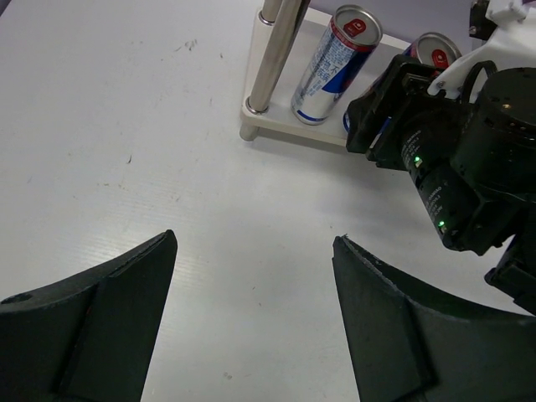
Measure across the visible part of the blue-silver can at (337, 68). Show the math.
Real size ≈ 4.8 cm
Opposite edges: (315, 52), (353, 79)
Size in pixels = sqrt((353 - 315)^2 + (79 - 52)^2) = 47 px
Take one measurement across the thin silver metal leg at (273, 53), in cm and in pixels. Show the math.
Real size ≈ 2.2 cm
Opposite edges: (266, 50), (286, 58)
Size in pixels = sqrt((286 - 266)^2 + (58 - 50)^2) = 22 px
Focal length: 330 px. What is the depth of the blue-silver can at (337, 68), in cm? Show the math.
Depth = focal length * real size / size in pixels = 330 * 4.8 / 47 = 33.7 cm
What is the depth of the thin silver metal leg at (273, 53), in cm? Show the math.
Depth = focal length * real size / size in pixels = 330 * 2.2 / 22 = 33.0 cm
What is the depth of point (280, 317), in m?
0.392
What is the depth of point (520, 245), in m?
0.199
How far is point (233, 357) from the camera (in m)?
0.365
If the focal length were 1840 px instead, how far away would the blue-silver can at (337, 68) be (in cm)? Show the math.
Depth = focal length * real size / size in pixels = 1840 * 4.8 / 47 = 187.9 cm
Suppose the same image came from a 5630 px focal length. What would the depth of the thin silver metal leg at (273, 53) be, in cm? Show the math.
Depth = focal length * real size / size in pixels = 5630 * 2.2 / 22 = 563.0 cm
